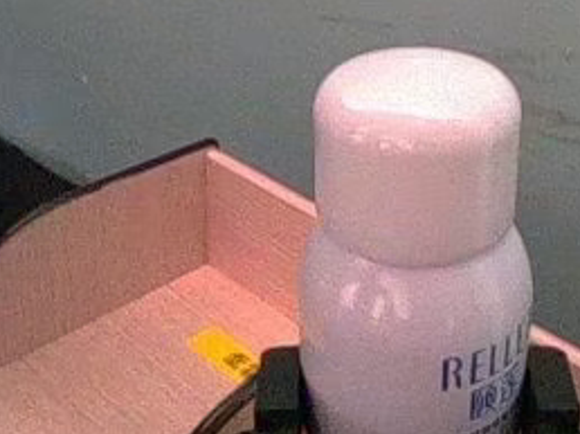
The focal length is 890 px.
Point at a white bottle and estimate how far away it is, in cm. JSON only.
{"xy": [414, 270], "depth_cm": 13.3}
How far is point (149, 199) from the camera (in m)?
0.336
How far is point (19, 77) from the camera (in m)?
0.600
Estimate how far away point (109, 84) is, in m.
0.532
